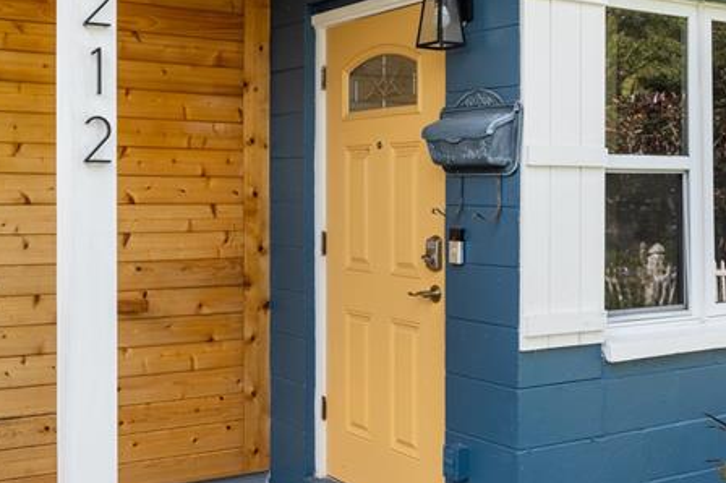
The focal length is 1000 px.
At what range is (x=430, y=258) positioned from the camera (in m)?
3.49

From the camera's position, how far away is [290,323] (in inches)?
167

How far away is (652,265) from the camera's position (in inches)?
139

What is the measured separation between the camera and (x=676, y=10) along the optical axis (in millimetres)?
3535

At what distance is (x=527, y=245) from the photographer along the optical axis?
10.1 feet

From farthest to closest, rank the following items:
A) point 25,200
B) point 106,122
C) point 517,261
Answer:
point 25,200 > point 517,261 > point 106,122

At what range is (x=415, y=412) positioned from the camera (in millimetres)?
3622

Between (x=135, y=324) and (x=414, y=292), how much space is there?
1.21 meters

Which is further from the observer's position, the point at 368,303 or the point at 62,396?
the point at 368,303

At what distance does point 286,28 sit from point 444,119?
1235mm

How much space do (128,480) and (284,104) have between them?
1.67 meters

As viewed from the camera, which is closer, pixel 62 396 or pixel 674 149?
pixel 62 396

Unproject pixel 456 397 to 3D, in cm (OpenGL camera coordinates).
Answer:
(30, -51, -332)

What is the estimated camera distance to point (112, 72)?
246cm

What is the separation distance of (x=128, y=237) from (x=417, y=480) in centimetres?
149

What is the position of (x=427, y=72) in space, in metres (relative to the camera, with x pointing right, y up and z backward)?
(0.23, 0.60, -3.53)

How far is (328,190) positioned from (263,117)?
488mm

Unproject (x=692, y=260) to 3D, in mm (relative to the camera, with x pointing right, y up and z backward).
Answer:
(1176, -63, -3617)

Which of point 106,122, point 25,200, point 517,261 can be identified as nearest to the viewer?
point 106,122

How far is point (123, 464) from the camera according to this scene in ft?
13.3

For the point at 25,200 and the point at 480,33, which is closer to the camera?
the point at 480,33

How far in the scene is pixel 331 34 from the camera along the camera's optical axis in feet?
13.3

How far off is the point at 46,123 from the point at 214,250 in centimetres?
87
